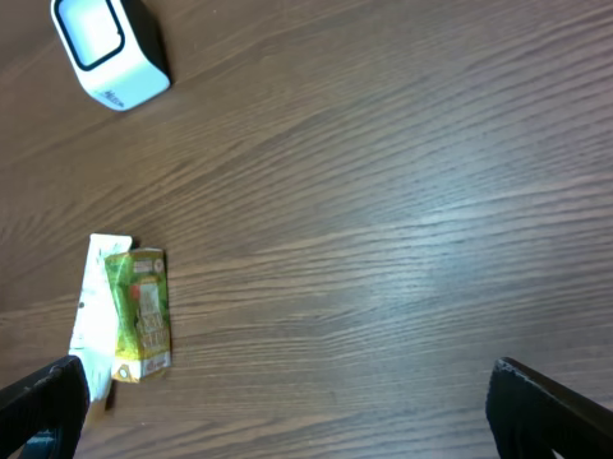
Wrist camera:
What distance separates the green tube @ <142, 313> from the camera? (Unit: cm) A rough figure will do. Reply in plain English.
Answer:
The depth is 42 cm.
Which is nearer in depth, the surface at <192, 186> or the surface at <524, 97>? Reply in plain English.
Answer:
Should be the surface at <524, 97>.
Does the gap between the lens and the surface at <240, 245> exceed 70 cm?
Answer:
no
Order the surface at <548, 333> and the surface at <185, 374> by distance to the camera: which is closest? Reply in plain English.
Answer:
That's the surface at <548, 333>.
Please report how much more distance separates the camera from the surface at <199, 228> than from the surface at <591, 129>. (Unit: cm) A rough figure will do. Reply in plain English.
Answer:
That's about 12 cm.
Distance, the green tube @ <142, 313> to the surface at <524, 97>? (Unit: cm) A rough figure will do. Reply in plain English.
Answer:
Looks like 41 cm.
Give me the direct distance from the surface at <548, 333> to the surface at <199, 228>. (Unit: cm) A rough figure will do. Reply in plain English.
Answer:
Best guess: 34 cm.
